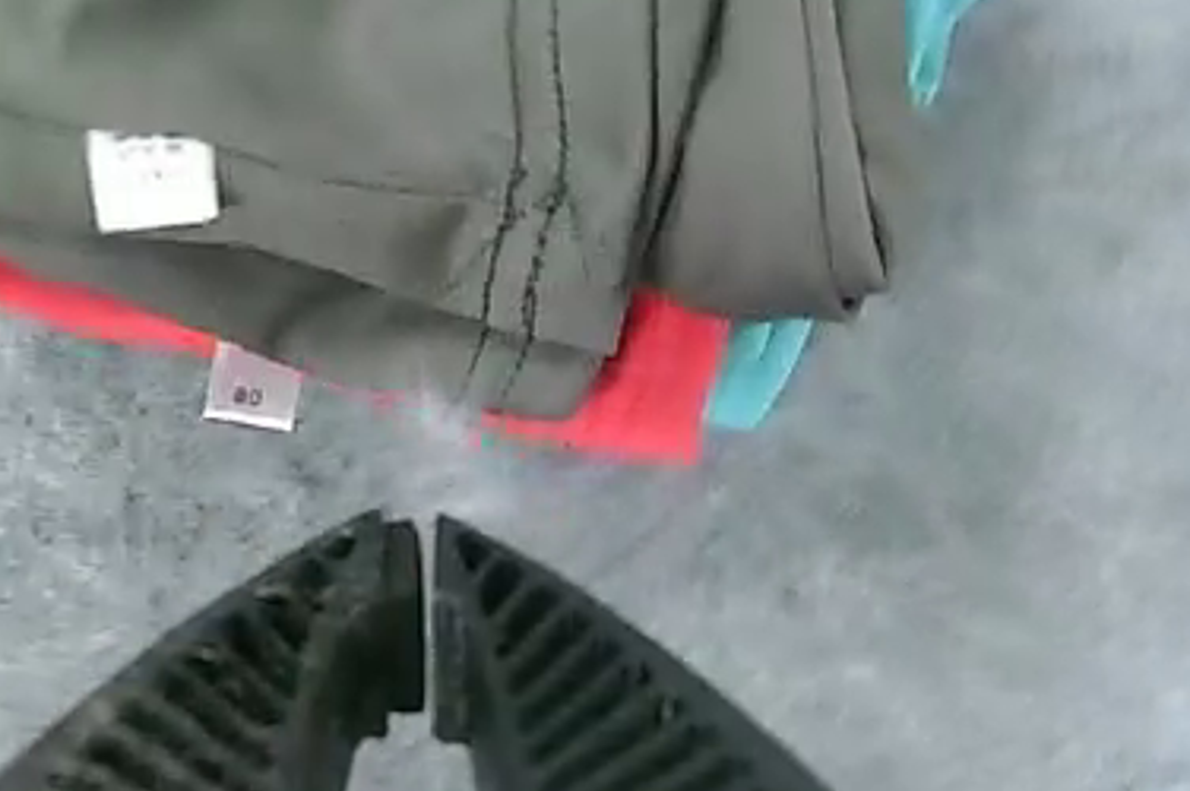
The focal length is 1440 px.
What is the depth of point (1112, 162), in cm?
32.8
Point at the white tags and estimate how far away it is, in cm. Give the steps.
Position in the image: (153, 181)
Edges: (90, 181), (216, 181)
Apparent size = 216 - 90 = 126 px
Physical size ≈ 1.6 cm
Distance = focal length · physical size / apparent size = 1440 · 1.6 / 126 = 18.3 cm
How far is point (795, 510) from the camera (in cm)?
32.0
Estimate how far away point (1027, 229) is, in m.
0.326
